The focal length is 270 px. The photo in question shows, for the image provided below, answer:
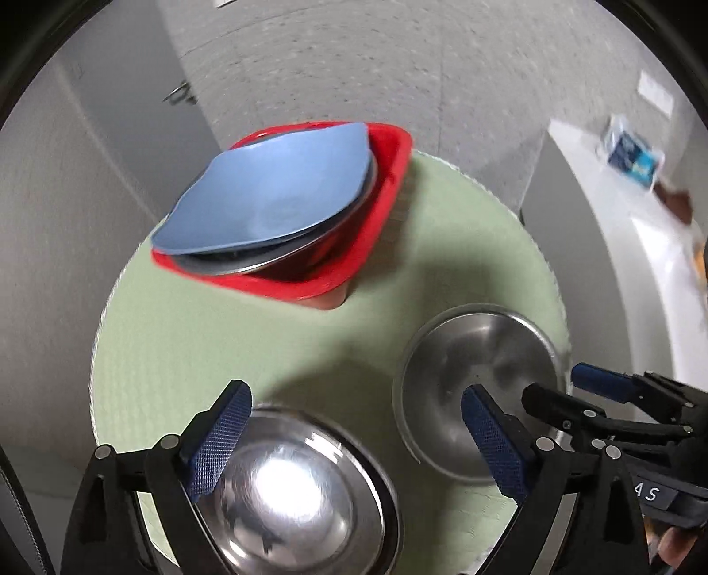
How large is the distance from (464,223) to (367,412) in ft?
0.849

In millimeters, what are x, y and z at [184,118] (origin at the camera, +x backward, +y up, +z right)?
(-740, 652, -622)

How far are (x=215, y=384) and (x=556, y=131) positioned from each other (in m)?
1.091

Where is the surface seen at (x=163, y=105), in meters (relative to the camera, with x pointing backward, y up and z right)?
(-0.670, 0.696, -0.693)

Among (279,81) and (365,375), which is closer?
(365,375)

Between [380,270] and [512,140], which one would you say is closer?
[380,270]

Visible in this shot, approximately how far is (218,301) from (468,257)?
1.048 feet

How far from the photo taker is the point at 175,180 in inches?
40.78

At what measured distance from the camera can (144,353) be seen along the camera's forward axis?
32.3 cm

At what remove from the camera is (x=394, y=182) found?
277 mm

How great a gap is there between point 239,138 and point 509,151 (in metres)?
0.920

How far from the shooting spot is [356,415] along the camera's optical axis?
0.262m

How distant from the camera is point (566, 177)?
63.5 centimetres

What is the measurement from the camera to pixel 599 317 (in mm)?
531

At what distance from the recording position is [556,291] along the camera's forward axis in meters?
0.282

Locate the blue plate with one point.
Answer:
(270,194)

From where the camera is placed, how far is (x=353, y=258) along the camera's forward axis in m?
0.251

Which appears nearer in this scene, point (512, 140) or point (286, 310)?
point (286, 310)
